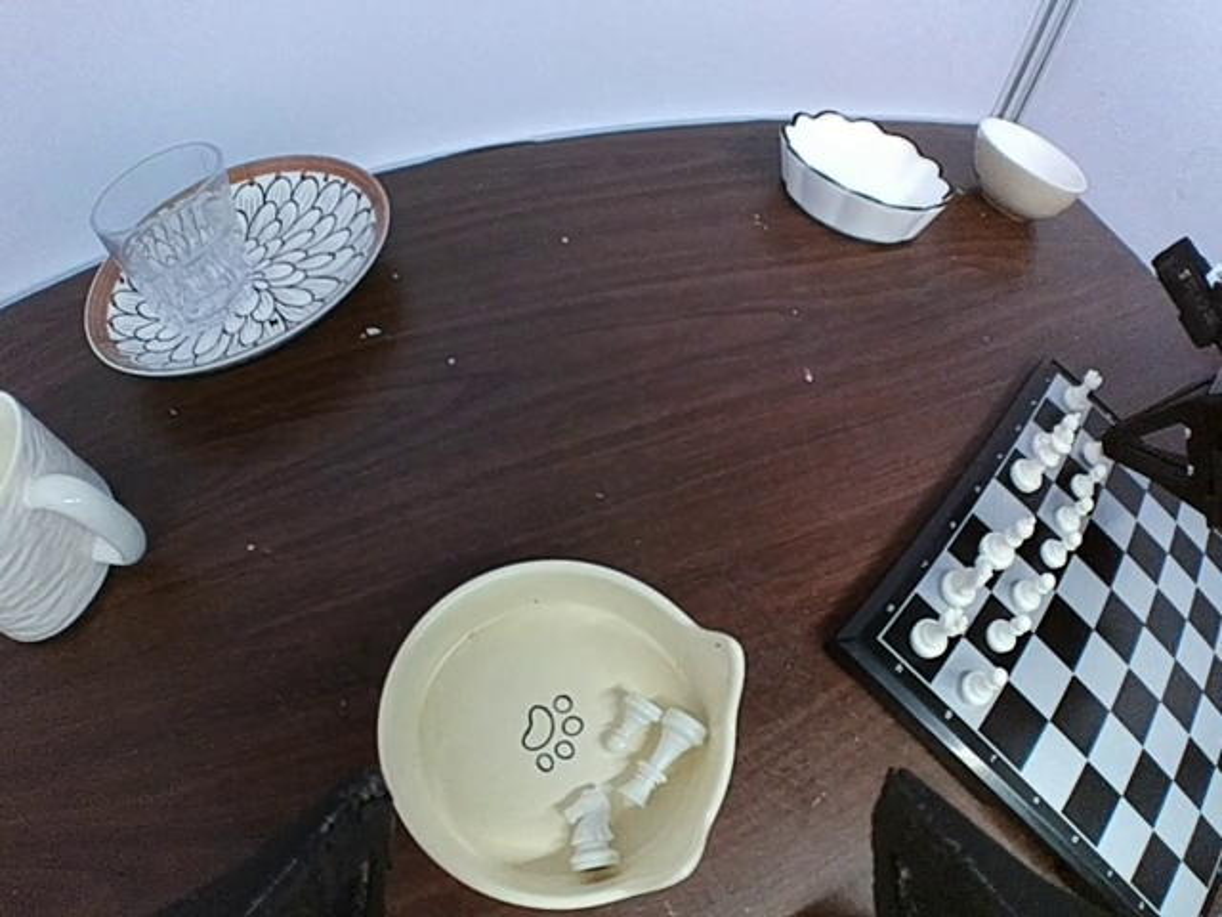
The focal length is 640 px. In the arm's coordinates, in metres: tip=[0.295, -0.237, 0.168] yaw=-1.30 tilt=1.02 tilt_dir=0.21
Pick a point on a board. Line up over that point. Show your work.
Board: pixel (1096, 744)
Spot straight below the gripper: (592, 834)
Gap right in the image ≈ 0.242 m
Gap up in the image ≈ 0.019 m
Image right, in the arm's axes = (cos(yaw), sin(yaw)) = (cos(-1.30), sin(-1.30)) = (0.267, -0.964)
Image up, in the arm's axes = (-sin(yaw), cos(yaw)) = (0.964, 0.267)
Move = gap right × image right + gap up × image up = 0.242 × (0.267, -0.964) + 0.019 × (0.964, 0.267) = (0.083, -0.228) m
Goal = tip + move = (0.295, -0.237) + (0.083, -0.228) = (0.378, -0.465) m
Distance to move = √(0.083² + (-0.228)²) = 0.243 m
Already lined up (within 0.02 m)? 0.243 ≥ 0.02, so no
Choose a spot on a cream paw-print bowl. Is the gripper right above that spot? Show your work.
Cream paw-print bowl: pixel (506, 682)
Spot straight below the gripper: (592, 834)
Gap right in the image ≈ -0.036 m
Gap up in the image ≈ 0.059 m
Image right, in the arm's axes = (cos(yaw), sin(yaw)) = (cos(-1.30), sin(-1.30)) = (0.267, -0.964)
Image up, in the arm's axes = (-sin(yaw), cos(yaw)) = (0.964, 0.267)
Move = gap right × image right + gap up × image up = -0.036 × (0.267, -0.964) + 0.059 × (0.964, 0.267) = (0.047, 0.050) m
Goal = tip + move = (0.295, -0.237) + (0.047, 0.050) = (0.342, -0.187) m
Distance to move = √(0.047² + 0.050²) = 0.069 m
Lined up (within 0.02 m)? 0.069 ≥ 0.02, so no
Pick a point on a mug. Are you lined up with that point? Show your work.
Mug: pixel (83, 539)
Spot straight below the gripper: (592, 834)
Gap right in the image ≈ -0.247 m
Gap up in the image ≈ 0.089 m
Image right, in the arm's axes = (cos(yaw), sin(yaw)) = (cos(-1.30), sin(-1.30)) = (0.267, -0.964)
Image up, in the arm's axes = (-sin(yaw), cos(yaw)) = (0.964, 0.267)
Move = gap right × image right + gap up × image up = -0.247 × (0.267, -0.964) + 0.089 × (0.964, 0.267) = (0.020, 0.262) m
Goal = tip + move = (0.295, -0.237) + (0.020, 0.262) = (0.315, 0.025) m
Distance to move = √(0.020² + 0.262²) = 0.263 m
Lined up (within 0.02 m)? 0.263 ≥ 0.02, so no
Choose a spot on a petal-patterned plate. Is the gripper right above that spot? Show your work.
Petal-patterned plate: pixel (312, 211)
Spot straight below the gripper: (592, 834)
Gap right in the image ≈ -0.211 m
Gap up in the image ≈ 0.351 m
Image right, in the arm's axes = (cos(yaw), sin(yaw)) = (cos(-1.30), sin(-1.30)) = (0.267, -0.964)
Image up, in the arm's axes = (-sin(yaw), cos(yaw)) = (0.964, 0.267)
Move = gap right × image right + gap up × image up = -0.211 × (0.267, -0.964) + 0.351 × (0.964, 0.267) = (0.282, 0.297) m
Goal = tip + move = (0.295, -0.237) + (0.282, 0.297) = (0.577, 0.060) m
Distance to move = √(0.282² + 0.297²) = 0.410 m
Lined up (within 0.02 m)? 0.410 ≥ 0.02, so no
